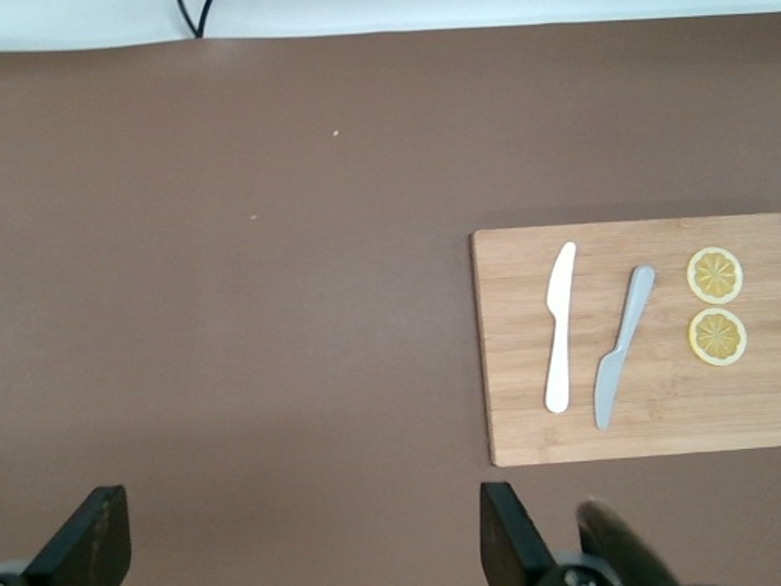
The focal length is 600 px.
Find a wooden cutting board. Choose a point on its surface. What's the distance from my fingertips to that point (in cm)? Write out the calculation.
Where the fingertips would meet: pixel (303, 492), depth ≈ 16.4 cm
Wooden cutting board: pixel (680, 404), depth ≈ 59.5 cm
Forward = object depth − fingertip depth = 59.5 − 16.4 = 43.1 cm
Right of the fingertips ≈ 35.0 cm
Down from the fingertips ≈ 7.0 cm
Straight-line distance = √(forward² + right² + down²) = √(43.1² + 35.0² + 7.0²) = 56.0 cm
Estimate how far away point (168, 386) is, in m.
0.602
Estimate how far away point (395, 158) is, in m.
0.638
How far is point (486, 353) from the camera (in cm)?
59.6
